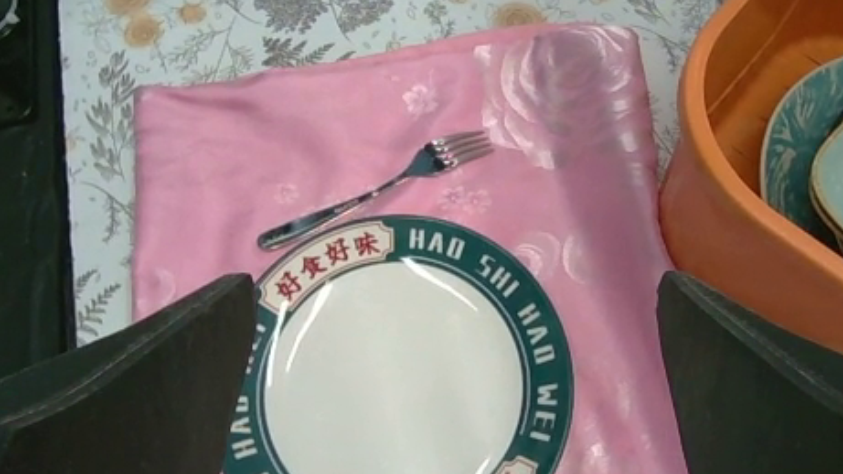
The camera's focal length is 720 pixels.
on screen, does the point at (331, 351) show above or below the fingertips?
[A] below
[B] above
A
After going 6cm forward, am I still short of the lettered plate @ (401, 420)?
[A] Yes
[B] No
A
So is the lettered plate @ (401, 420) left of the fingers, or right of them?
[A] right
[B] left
B
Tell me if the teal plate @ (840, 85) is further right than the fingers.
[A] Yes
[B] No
A
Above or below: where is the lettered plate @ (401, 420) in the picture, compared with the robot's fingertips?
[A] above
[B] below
B
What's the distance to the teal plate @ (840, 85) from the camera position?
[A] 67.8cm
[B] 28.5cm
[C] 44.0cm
C
